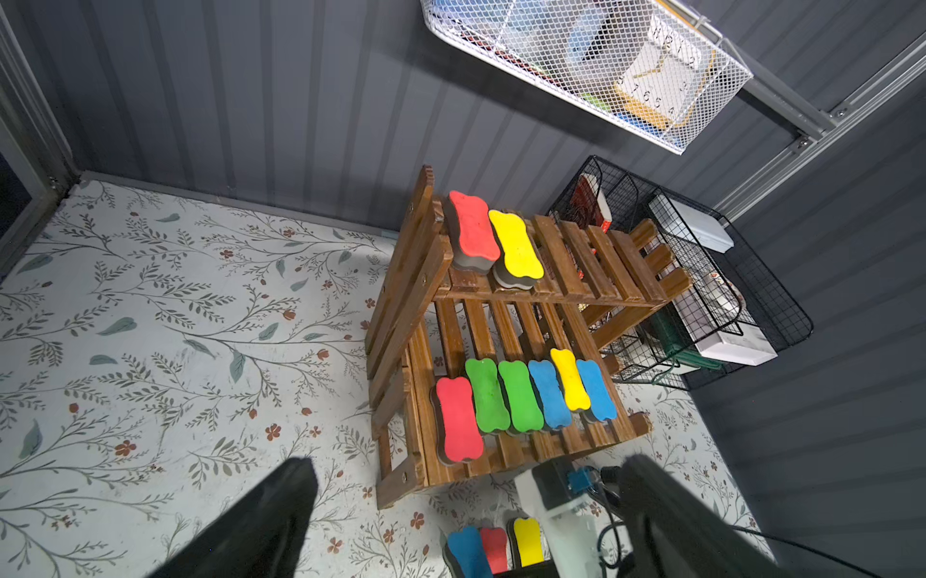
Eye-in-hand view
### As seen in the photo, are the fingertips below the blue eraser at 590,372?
yes

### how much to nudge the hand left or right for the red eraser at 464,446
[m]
right by 0.002m

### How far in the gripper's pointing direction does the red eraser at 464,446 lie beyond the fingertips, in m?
0.131m

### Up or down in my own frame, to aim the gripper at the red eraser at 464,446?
down

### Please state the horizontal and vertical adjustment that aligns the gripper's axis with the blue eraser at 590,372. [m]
right by 0.156m / down by 0.176m

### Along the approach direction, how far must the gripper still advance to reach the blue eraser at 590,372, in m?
0.250m

